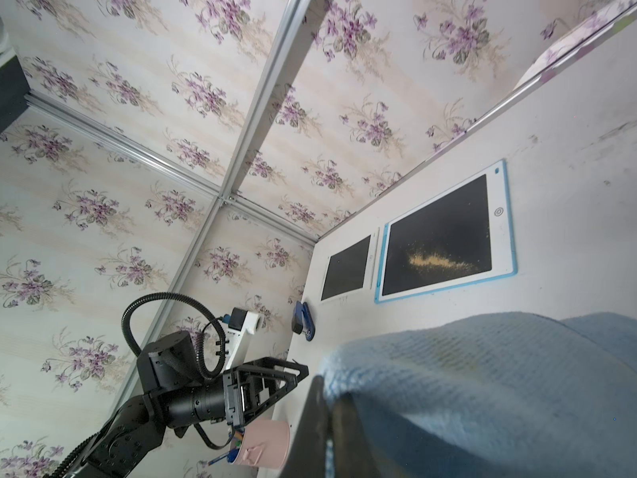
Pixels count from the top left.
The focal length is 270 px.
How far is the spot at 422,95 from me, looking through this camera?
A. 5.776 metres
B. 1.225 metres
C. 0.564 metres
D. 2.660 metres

C. 0.564 metres

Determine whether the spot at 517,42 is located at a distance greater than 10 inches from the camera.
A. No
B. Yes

B. Yes

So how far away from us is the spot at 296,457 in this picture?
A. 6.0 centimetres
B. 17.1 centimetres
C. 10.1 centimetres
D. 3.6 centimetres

A. 6.0 centimetres

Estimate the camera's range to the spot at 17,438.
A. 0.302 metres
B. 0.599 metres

B. 0.599 metres

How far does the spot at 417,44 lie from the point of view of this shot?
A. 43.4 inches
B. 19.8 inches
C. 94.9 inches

B. 19.8 inches

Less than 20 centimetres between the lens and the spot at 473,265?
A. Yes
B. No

B. No

